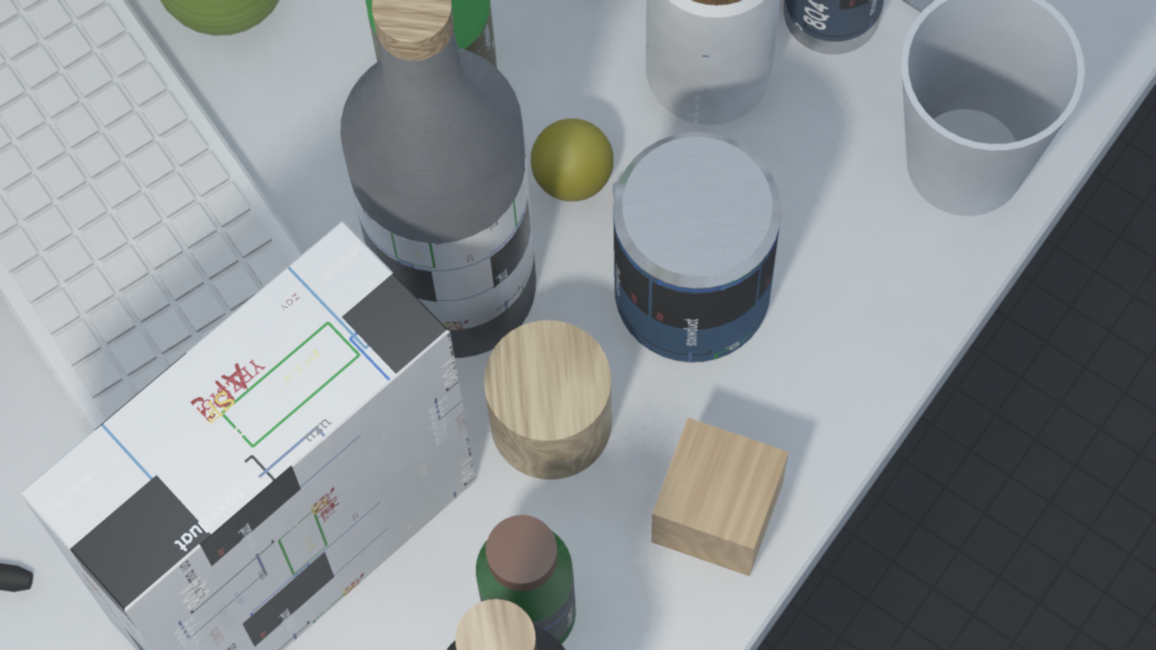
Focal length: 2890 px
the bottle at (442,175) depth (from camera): 1.18 metres
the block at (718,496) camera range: 1.29 metres
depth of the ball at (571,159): 1.36 metres
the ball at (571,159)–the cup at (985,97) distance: 0.20 metres
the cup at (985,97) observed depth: 1.39 metres
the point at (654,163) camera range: 1.28 metres
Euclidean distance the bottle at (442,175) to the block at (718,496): 0.21 metres
